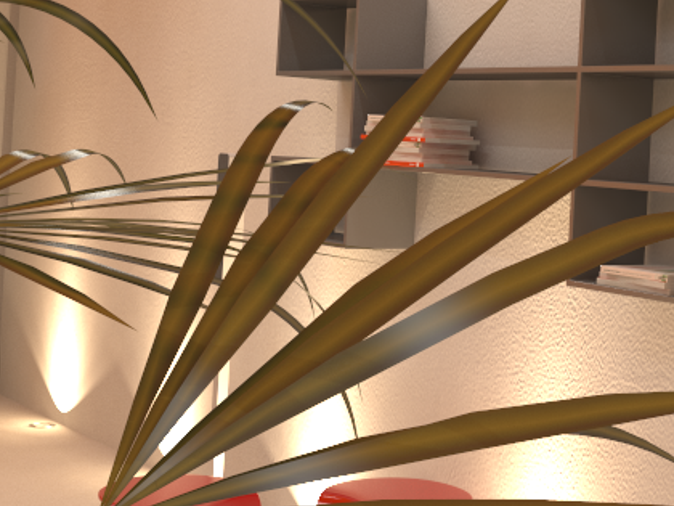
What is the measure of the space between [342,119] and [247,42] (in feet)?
2.48

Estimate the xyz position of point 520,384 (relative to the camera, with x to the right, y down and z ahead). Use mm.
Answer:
(520, 373, 4044)

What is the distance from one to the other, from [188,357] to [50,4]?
1.96ft

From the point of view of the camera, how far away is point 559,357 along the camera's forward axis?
390cm

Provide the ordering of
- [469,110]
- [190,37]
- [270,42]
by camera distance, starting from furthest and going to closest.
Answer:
[190,37], [270,42], [469,110]

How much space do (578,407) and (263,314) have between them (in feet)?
0.83

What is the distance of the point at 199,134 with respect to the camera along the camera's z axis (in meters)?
5.75

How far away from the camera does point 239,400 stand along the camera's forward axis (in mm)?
1094

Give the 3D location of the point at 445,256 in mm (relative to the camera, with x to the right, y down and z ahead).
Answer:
(87, 3, 1152)

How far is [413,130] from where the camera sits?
4.07 m

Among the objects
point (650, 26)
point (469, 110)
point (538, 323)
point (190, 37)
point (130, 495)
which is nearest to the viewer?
point (130, 495)

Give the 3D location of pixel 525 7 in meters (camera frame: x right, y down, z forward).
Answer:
(0.54, -0.70, 4.01)

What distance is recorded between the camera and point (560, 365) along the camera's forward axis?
12.8ft

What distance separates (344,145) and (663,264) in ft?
5.14

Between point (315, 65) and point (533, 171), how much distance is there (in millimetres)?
1092

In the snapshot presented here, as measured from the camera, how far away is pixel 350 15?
4808 millimetres

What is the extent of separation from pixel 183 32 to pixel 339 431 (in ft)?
6.30

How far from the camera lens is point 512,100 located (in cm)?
407

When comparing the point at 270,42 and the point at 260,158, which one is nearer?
the point at 260,158

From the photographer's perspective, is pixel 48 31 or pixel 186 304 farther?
pixel 48 31

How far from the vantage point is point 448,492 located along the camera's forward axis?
3915 mm

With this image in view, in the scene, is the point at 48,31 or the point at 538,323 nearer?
the point at 538,323

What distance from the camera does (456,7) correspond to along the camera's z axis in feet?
14.1
